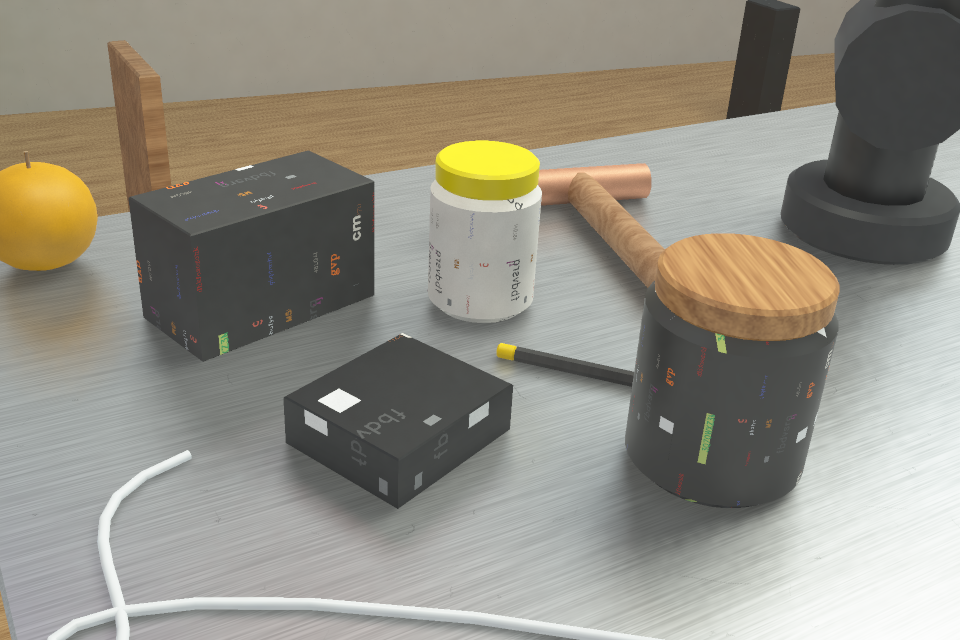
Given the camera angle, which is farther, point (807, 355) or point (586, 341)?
point (586, 341)

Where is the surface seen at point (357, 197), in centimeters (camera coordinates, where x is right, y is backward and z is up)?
(-7.1, -59.9, 7.1)

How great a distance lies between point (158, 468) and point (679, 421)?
0.238 meters

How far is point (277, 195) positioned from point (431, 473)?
194mm

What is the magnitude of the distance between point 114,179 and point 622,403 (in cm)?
233.4

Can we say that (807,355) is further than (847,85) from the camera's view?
No

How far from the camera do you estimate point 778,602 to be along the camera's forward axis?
428 millimetres

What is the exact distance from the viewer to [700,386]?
0.446 m

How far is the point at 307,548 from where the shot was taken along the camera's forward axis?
442mm

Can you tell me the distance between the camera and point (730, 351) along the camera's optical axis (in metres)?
0.434

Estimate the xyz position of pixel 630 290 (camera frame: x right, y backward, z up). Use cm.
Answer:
(9.6, -66.5, 1.9)

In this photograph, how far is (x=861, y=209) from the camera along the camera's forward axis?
0.710 meters

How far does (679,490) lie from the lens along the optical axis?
0.475 m

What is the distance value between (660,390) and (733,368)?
3.9 centimetres

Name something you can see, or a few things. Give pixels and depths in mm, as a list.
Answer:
- jar (483, 230): 582 mm
- pencil (565, 364): 570 mm

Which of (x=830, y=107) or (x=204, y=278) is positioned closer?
(x=204, y=278)

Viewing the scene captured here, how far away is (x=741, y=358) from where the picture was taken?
433 mm

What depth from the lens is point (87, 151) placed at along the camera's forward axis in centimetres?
278.1
